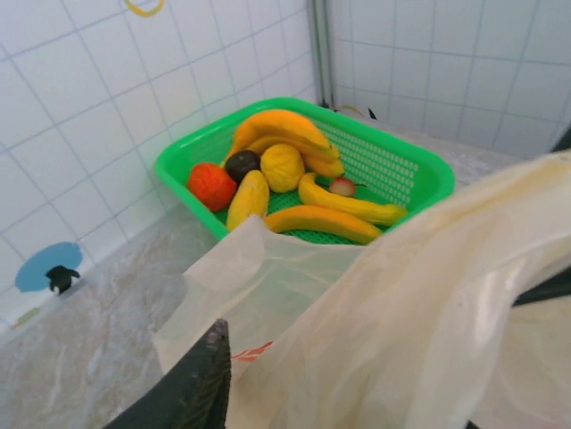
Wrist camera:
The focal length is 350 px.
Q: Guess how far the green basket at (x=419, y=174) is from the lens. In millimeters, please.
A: Around 434 millimeters
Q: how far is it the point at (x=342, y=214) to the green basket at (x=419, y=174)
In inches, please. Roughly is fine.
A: Around 4 inches
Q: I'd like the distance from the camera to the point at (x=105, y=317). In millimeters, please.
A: Around 448 millimeters
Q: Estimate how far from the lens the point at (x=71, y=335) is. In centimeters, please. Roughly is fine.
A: Around 44 centimeters
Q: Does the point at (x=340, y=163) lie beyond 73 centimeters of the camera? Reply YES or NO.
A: NO
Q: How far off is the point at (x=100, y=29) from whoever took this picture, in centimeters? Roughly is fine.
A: Around 44 centimeters
